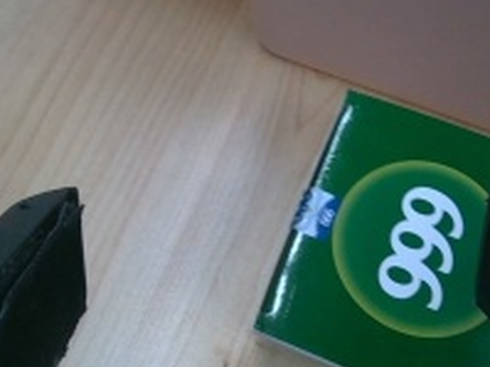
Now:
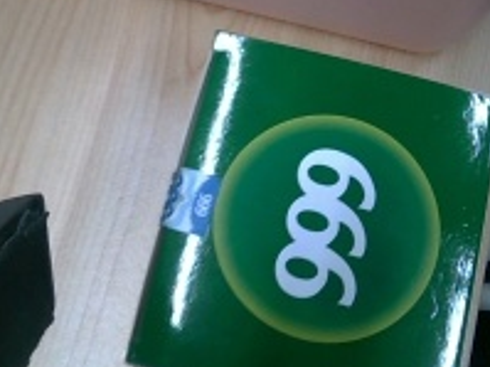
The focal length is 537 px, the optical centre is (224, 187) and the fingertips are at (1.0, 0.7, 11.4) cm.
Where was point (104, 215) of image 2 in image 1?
[214, 232]
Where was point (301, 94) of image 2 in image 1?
[409, 143]
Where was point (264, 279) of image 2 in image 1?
[369, 280]
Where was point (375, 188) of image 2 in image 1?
[463, 222]
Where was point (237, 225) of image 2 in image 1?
[351, 236]
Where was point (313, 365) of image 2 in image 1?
[402, 352]
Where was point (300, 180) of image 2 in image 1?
[404, 208]
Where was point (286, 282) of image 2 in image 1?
[387, 284]
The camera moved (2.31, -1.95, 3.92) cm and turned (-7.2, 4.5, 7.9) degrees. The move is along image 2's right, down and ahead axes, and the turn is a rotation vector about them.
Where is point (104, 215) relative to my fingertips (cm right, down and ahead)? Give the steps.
Match in image 1: (214, 232)
Lens distortion: small
Without the rotation = (214, 232) rotated by (7.2, -4.5, -7.9) degrees = (173, 168)
Parallax in x = 173 − 104 = 69 px
Pixels from centre = 173 − 224 = -51 px
Depth = (focal length × move right − pixels from centre × move ahead) ÷ parallax = (537 × 2.31 − (-51) × 3.92) ÷ 69 = (1240.47 − (-199.92)) ÷ 69 = 1440.39 ÷ 69 = 20.9 cm
Right of the camera = (x − centre x) × depth ÷ focal length = (104 − 224) × 20.9 ÷ 537 = -4.7 cm
Down from the camera = (y − centre y) × depth ÷ focal length = (215 − 187) × 20.9 ÷ 537 = 1.1 cm
From the fingertips = (right, down, depth) − fingertips = (-4.7, 1.1, 20.9) − (1.0, 0.7, 11.4) = (-5.7, 0.4, 9.5) cm
Between the fingers? no
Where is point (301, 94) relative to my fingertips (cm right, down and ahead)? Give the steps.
Match in image 1: (409, 143)
Lens distortion: small
Without the rotation = (409, 143) rotated by (7.2, -4.5, -7.9) degrees = (354, 54)
Parallax in x = 354 − 301 = 53 px
Pixels from centre = 354 − 224 = 130 px
Depth = (focal length × move right − pixels from centre × move ahead) ÷ parallax = (537 × 2.31 − 130 × 3.92) ÷ 53 = (1240.47 − 509.6) ÷ 53 = 730.87 ÷ 53 = 13.8 cm
Right of the camera = (x − centre x) × depth ÷ focal length = (301 − 224) × 13.8 ÷ 537 = 2.0 cm
Down from the camera = (y − centre y) × depth ÷ focal length = (94 − 187) × 13.8 ÷ 537 = -2.4 cm
From the fingertips = (right, down, depth) − fingertips = (2.0, -2.4, 13.8) − (1.0, 0.7, 11.4) = (1.0, -3.1, 2.4) cm
Between the fingers? no
